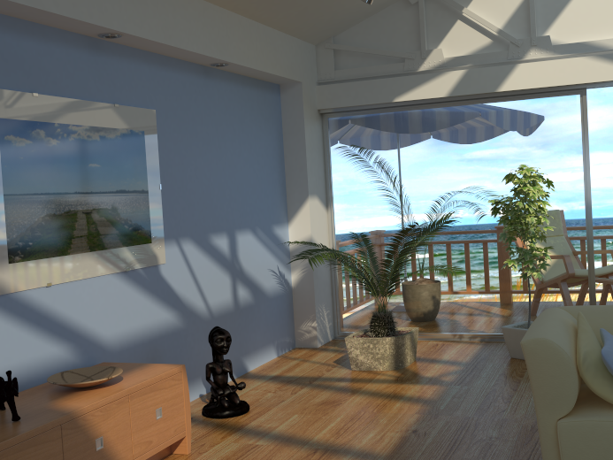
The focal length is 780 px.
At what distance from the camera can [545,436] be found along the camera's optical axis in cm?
319

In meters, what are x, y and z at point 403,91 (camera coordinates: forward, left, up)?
(6.41, -0.80, 1.14)

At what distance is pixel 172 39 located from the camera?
183 inches

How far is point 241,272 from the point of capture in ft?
18.9

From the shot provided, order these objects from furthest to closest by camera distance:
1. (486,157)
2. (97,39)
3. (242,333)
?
(486,157) → (242,333) → (97,39)

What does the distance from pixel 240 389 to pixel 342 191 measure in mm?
2534

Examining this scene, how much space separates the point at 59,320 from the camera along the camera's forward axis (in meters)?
3.97

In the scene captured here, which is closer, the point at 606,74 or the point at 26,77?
the point at 26,77

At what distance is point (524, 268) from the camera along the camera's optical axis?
5641 mm

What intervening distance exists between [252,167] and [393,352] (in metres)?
1.75

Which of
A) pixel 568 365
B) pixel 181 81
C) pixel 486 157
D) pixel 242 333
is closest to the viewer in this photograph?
pixel 568 365

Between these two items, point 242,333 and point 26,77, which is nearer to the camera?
point 26,77

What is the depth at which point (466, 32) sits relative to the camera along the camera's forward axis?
6277 millimetres

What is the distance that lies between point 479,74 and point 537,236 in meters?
1.45

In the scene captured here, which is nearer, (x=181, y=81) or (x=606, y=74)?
(x=181, y=81)

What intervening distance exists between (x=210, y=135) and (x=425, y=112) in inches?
78.1

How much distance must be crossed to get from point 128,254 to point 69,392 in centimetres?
109

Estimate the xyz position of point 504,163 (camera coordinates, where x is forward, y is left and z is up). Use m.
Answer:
(6.25, -1.60, 0.54)

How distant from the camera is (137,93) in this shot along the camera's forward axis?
465 centimetres

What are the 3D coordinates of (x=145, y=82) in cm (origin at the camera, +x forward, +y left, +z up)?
(473, 96, 88)

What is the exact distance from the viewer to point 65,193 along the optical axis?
159 inches

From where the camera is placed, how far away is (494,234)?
20.8 feet

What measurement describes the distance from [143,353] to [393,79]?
315 cm
